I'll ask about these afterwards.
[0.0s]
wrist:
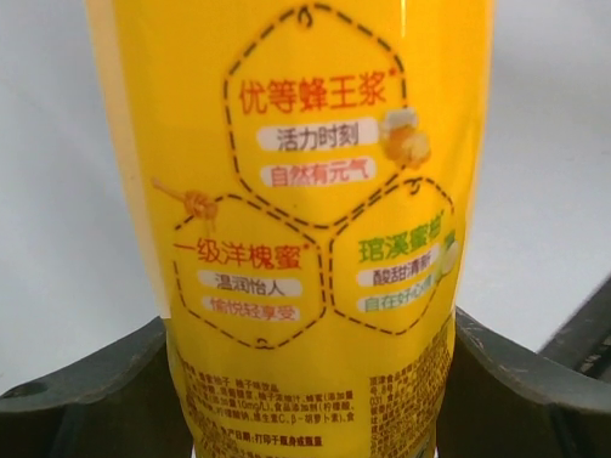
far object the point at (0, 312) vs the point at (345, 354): point at (0, 312)
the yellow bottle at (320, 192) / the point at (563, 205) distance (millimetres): 297
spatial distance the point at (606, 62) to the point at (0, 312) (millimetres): 452
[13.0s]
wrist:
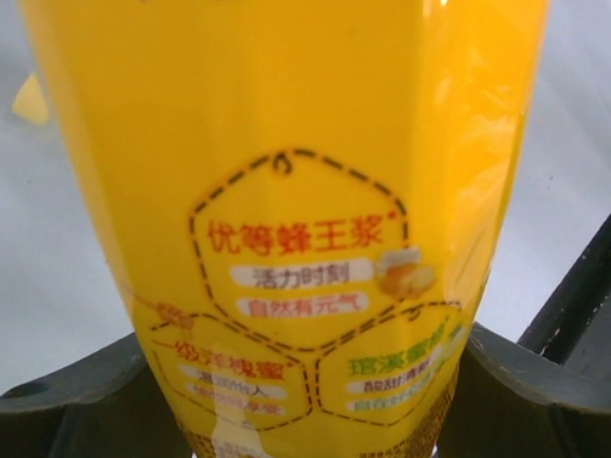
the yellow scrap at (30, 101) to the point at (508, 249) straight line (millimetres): 282
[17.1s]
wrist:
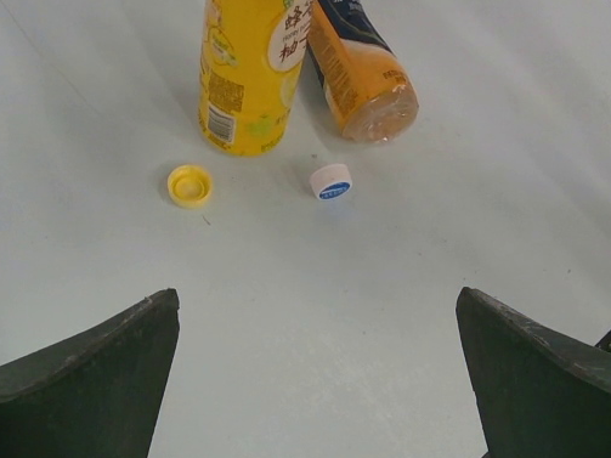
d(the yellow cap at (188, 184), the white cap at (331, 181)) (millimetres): 102
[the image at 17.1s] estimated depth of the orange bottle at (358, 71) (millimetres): 365
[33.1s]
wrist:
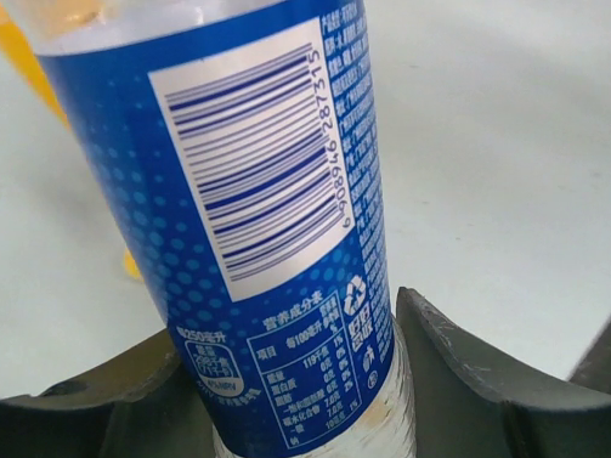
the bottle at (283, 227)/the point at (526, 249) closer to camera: bottle at (283, 227)
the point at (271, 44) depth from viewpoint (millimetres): 63
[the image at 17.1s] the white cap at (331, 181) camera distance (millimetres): 346
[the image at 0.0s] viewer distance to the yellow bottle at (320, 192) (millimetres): 63
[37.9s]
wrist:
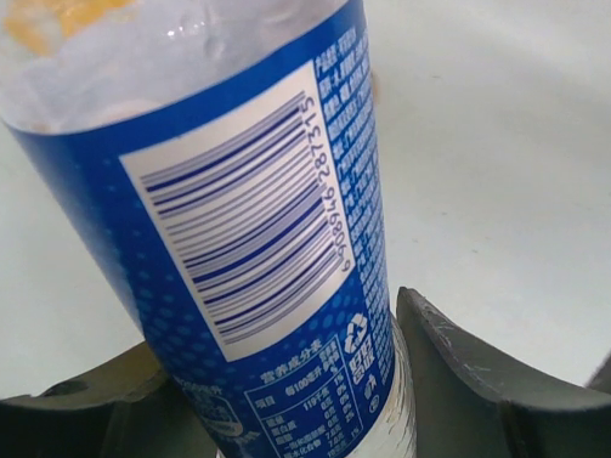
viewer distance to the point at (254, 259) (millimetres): 66
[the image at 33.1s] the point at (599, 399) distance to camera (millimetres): 65
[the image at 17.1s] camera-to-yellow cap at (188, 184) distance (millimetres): 344
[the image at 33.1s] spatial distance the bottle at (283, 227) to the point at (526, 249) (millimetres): 270
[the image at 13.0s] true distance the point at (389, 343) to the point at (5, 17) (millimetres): 249
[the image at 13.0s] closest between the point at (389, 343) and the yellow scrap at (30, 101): point at (389, 343)
